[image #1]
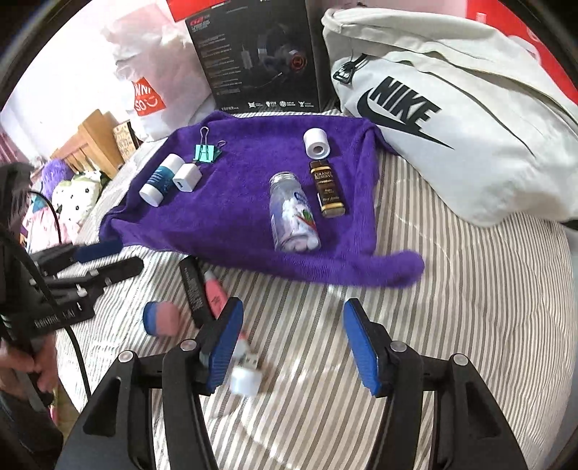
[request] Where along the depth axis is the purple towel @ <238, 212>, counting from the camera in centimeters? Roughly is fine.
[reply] Approximately 24 centimeters.
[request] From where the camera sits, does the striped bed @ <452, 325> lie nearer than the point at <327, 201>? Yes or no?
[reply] Yes.
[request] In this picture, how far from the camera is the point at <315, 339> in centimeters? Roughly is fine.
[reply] Approximately 17 centimeters.
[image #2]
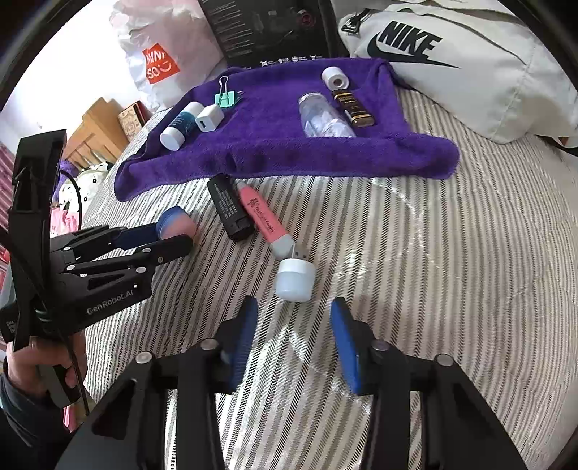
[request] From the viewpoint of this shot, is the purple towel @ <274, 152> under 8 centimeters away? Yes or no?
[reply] No.
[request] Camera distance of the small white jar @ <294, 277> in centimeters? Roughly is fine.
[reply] Approximately 13 centimeters.
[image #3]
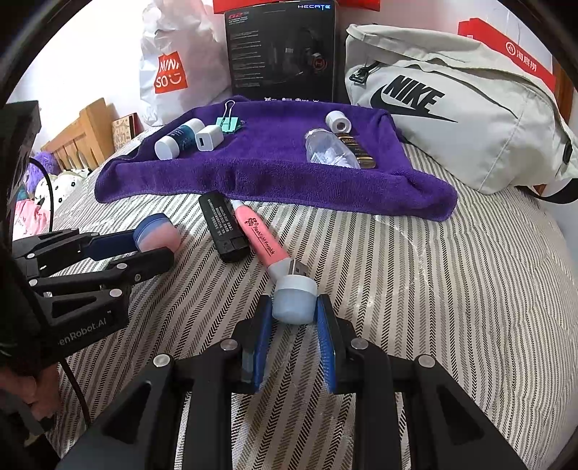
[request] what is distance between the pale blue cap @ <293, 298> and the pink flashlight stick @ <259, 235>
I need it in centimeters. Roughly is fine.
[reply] Approximately 6 centimeters.
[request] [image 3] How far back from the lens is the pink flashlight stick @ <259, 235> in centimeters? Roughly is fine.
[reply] Approximately 15 centimeters.
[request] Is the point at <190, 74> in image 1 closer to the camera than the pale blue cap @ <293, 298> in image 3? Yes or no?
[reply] No.
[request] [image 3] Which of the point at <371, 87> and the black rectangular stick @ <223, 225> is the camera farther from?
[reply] The point at <371, 87>.
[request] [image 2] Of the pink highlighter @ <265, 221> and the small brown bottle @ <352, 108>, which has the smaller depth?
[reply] The pink highlighter.
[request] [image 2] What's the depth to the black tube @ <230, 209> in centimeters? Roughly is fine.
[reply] Approximately 18 centimeters.
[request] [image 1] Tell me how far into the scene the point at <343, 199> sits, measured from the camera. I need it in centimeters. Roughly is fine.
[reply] Approximately 22 centimeters.
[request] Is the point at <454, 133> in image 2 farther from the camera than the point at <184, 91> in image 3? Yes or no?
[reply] No.
